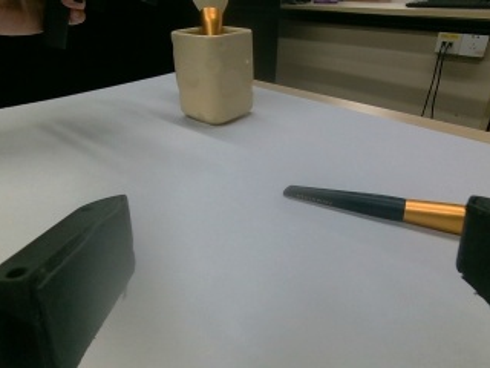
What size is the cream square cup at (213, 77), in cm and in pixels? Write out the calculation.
Real size: about 10.3 cm
Opposite edges: (212, 36), (215, 123)
Size in pixels = sqrt((215 - 212)^2 + (123 - 36)^2) = 87 px
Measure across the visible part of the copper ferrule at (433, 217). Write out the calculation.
Real size: about 1.8 cm
Opposite edges: (431, 227), (436, 203)
Size in pixels = sqrt((436 - 431)^2 + (227 - 203)^2) = 25 px
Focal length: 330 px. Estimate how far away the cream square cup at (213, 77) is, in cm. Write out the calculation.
Distance from the camera = focal length * real size / size in pixels = 330 * 10.3 / 87 = 39.1 cm
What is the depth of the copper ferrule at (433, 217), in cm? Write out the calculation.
Distance from the camera = focal length * real size / size in pixels = 330 * 1.8 / 25 = 23.8 cm
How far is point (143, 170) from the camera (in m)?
0.33
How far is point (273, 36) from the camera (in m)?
1.41
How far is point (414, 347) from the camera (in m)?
0.17
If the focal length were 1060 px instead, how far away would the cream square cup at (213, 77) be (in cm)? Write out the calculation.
Distance from the camera = focal length * real size / size in pixels = 1060 * 10.3 / 87 = 125.5 cm
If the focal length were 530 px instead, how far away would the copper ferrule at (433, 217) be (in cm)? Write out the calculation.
Distance from the camera = focal length * real size / size in pixels = 530 * 1.8 / 25 = 38.2 cm
